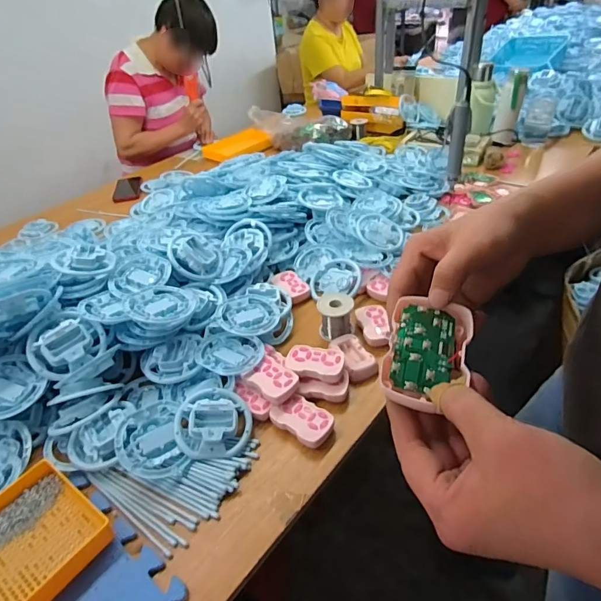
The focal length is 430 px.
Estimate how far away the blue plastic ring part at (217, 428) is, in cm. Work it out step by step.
Edge pixels: (173, 424), (252, 424)
Physical size ≈ 10.9 cm
Size in the image = 252 − 173 = 79 px
Depth = focal length × physical size ÷ size in the image = 430 × 10.9 ÷ 79 = 59.3 cm
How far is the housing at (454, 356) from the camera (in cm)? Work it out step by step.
Edge pixels: (425, 298), (425, 413)
Physical size ≈ 7.8 cm
Size in the image = 413 − 298 = 115 px
Depth = focal length × physical size ÷ size in the image = 430 × 7.8 ÷ 115 = 29.2 cm
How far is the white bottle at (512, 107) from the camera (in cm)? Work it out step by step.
Edge pixels: (518, 68), (500, 145)
Physical size ≈ 24.4 cm
Size in the image = √((518 − 500)² + (145 − 68)²) = 79 px
Depth = focal length × physical size ÷ size in the image = 430 × 24.4 ÷ 79 = 132.8 cm
